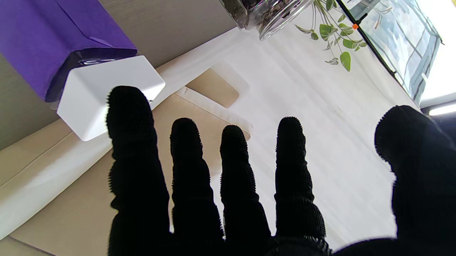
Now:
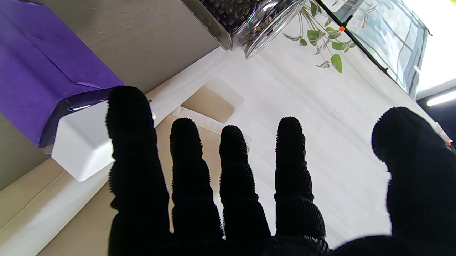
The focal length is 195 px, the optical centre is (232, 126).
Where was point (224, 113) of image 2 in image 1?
[228, 98]
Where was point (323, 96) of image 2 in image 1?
[328, 93]
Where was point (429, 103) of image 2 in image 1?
[431, 112]
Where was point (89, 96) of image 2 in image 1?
[101, 54]
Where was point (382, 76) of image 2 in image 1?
[389, 78]
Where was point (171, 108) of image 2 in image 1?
[176, 88]
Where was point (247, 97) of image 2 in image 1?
[252, 85]
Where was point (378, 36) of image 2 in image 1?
[390, 39]
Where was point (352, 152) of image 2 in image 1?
[351, 151]
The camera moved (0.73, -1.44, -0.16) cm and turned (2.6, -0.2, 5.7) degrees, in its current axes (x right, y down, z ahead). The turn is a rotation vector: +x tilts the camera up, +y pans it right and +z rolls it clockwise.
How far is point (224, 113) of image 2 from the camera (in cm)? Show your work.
Match in image 1: (228, 98)
Lens distortion: small
Corrected for the turn = (228, 98) rotated by (-2.6, 0.2, -5.7) degrees = (226, 107)
Parallax in y = 107 − 113 = -6 px, too small to triangulate
Estimated depth ≈ 53.0 cm
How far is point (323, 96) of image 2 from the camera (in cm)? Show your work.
Match in image 1: (328, 93)
Lens distortion: small
Corrected for the turn = (328, 93) rotated by (-2.6, 0.2, -5.7) degrees = (325, 93)
Parallax in y = 93 − 96 = -3 px, too small to triangulate
Estimated depth ≈ 69.7 cm
